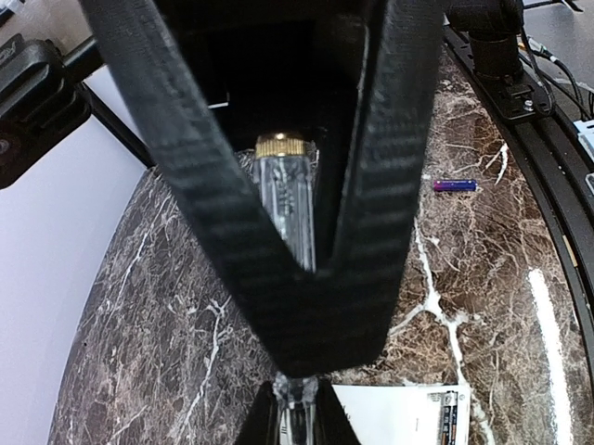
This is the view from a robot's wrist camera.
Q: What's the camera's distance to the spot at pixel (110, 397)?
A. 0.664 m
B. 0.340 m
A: B.
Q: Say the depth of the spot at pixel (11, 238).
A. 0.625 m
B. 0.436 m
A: B.
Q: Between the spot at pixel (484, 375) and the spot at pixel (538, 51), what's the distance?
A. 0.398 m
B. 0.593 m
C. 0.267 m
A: A.
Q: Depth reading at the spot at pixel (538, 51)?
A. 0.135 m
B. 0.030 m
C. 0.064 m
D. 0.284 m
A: D.
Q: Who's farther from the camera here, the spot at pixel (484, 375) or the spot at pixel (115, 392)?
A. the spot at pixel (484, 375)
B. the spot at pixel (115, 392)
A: B.
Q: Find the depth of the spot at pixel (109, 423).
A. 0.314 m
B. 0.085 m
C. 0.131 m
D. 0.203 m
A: A.
